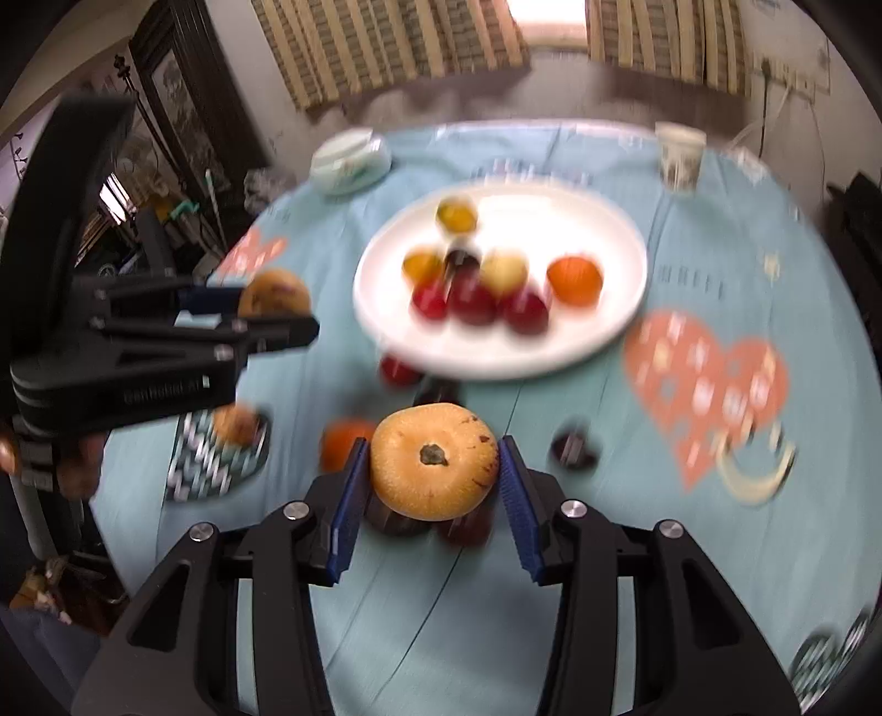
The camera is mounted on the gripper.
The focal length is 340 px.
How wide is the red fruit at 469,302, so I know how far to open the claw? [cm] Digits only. 3.4
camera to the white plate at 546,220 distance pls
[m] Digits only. 0.315
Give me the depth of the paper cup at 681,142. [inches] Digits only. 10.2
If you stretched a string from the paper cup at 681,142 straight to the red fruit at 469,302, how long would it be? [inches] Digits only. 13.5
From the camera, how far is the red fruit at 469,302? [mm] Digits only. 238
